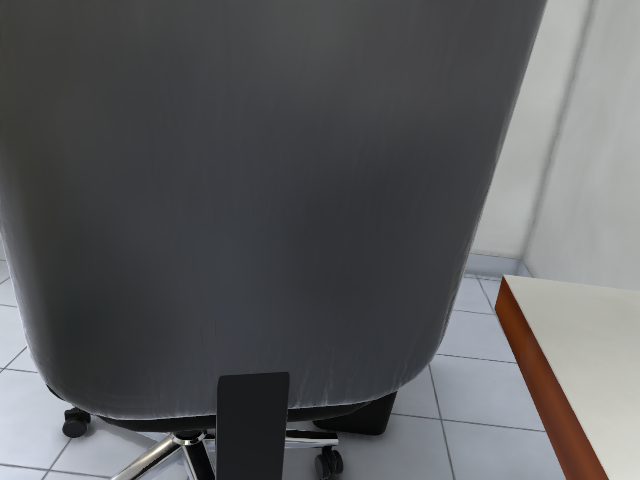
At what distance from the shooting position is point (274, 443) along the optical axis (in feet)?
1.902

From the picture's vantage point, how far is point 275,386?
0.547m

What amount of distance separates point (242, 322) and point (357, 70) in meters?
0.262

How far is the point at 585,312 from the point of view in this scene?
26.7 cm

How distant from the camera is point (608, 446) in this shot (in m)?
0.177

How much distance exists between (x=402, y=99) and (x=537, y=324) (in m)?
0.227

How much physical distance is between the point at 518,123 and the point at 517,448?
1.149 metres

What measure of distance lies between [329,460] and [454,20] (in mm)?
913

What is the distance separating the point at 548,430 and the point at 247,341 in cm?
34.3

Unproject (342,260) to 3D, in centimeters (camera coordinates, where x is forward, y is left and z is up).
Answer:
(48.0, -2.2, -2.0)

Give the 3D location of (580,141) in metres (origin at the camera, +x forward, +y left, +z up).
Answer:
(1.615, -0.846, 0.320)

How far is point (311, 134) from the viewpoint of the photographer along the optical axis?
409 millimetres

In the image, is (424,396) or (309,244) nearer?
(309,244)

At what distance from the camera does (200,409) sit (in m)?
0.547

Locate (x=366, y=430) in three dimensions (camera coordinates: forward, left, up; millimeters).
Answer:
(1172, -110, -449)

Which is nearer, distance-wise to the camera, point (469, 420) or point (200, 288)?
point (200, 288)

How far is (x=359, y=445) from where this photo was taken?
45.33 inches

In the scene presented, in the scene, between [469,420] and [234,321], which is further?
[469,420]

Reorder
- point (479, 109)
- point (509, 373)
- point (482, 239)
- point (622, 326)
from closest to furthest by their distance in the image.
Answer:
point (622, 326), point (479, 109), point (509, 373), point (482, 239)

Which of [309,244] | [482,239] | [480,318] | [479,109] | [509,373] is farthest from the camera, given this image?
[482,239]

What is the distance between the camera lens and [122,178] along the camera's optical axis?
1.303ft

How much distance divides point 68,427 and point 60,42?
0.988m

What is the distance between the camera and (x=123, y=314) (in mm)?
463
